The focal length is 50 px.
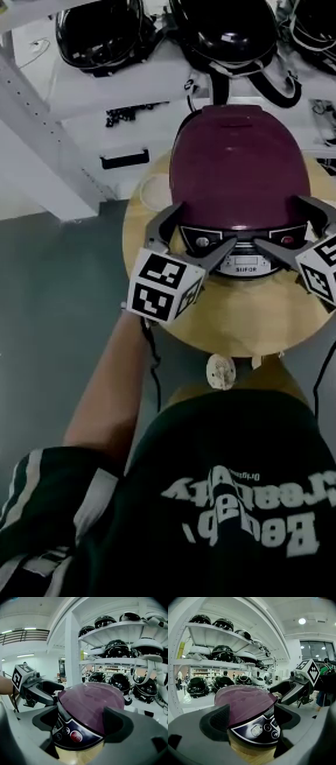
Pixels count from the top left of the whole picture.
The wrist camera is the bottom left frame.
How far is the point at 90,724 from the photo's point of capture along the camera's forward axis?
6.8cm

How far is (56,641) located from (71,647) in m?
1.870

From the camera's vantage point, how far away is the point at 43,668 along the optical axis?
10.130 ft

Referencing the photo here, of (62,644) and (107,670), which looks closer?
(62,644)

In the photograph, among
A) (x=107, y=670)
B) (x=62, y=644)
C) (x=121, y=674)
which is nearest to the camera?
(x=121, y=674)

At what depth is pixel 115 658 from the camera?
0.437 metres

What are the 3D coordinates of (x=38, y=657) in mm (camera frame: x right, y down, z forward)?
(-3353, -1756, 2663)

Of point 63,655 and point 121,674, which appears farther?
point 63,655

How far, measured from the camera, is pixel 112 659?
1.524ft

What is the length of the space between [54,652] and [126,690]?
481.3cm

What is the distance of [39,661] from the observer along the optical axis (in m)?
2.759

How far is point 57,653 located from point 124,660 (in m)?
4.671

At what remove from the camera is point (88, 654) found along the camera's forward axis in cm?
66.9

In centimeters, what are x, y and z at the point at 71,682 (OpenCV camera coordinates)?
(-23.4, 2.8, 89.9)

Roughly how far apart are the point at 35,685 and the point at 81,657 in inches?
31.25

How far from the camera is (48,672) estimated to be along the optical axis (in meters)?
3.465

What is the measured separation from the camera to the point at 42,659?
115.01 inches
